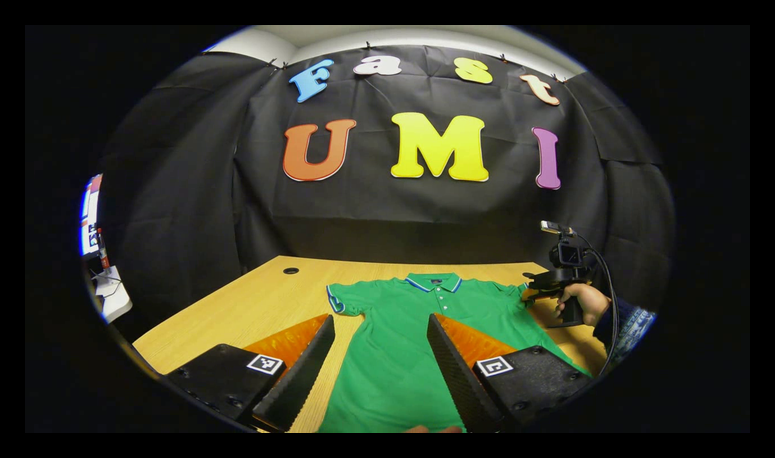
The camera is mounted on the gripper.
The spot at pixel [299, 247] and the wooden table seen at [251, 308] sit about 41.7 cm from each other.
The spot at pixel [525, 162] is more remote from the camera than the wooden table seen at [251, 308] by 26.7 cm.
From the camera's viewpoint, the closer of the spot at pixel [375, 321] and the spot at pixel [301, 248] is the spot at pixel [375, 321].
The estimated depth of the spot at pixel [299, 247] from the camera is 67.6 cm.
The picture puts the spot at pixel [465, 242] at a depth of 63.1 cm.
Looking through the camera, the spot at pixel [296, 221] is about 65.2 cm away.
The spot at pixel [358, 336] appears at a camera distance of 25.5 cm.
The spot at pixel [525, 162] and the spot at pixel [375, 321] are 84.8 cm apart.
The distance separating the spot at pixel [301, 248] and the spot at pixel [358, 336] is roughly 52.7 cm.
